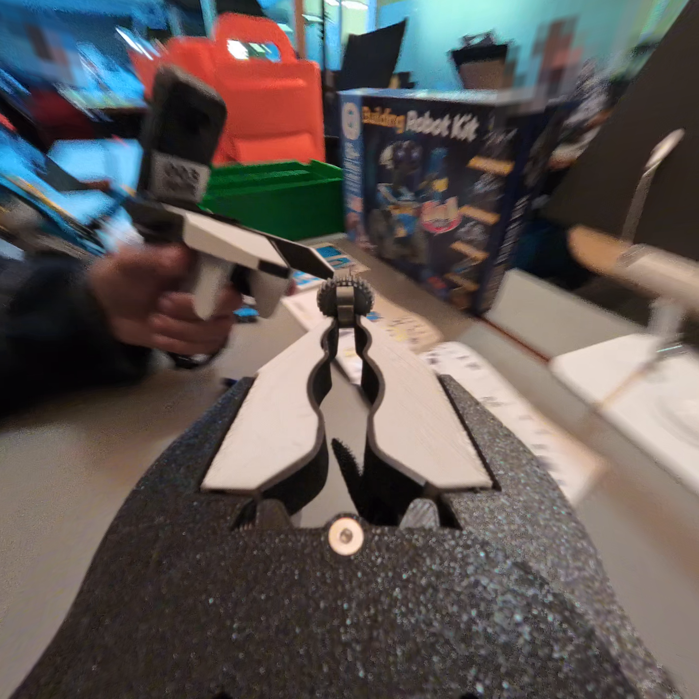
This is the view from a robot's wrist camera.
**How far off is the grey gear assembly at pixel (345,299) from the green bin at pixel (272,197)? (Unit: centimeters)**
45 cm

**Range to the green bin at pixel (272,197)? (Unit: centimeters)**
50 cm

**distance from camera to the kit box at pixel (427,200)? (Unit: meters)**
0.38 m

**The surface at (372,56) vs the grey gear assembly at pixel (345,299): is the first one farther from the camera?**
yes

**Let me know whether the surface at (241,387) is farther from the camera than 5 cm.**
yes

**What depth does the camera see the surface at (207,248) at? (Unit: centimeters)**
15 cm

